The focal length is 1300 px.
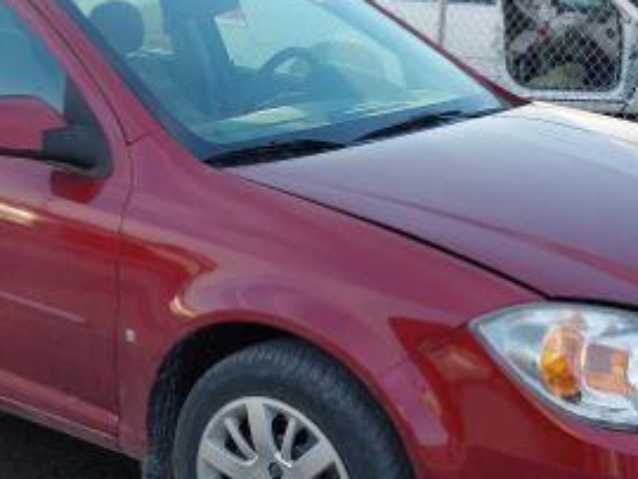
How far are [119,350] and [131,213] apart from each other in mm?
362

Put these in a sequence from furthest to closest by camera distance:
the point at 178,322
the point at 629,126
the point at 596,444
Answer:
the point at 629,126
the point at 178,322
the point at 596,444

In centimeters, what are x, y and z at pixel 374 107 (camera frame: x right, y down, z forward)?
(16, -39, 381)

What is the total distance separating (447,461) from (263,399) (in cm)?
49

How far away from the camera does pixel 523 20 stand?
413 inches

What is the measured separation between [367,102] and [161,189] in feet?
2.82

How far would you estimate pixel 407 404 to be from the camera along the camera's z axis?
2813 millimetres

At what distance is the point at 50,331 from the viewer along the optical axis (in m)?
3.47

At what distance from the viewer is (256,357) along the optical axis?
3.06m

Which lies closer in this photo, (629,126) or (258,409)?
(258,409)

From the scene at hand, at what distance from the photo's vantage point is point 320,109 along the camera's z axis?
370 cm

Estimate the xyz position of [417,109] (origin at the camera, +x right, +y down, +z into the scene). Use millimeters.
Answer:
(288, -383, 3869)

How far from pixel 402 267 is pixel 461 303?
16 cm

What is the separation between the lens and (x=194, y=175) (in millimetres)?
3206

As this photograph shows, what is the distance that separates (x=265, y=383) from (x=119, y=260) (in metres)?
0.53

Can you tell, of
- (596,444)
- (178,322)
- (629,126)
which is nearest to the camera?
(596,444)

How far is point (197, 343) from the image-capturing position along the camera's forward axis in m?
3.23

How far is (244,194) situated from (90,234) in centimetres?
46

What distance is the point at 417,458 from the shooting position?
283 cm

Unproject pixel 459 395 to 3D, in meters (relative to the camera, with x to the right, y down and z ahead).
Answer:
(0.30, 0.33, 2.77)

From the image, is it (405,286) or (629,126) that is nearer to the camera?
(405,286)

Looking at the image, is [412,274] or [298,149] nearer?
[412,274]

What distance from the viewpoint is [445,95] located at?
4064 millimetres
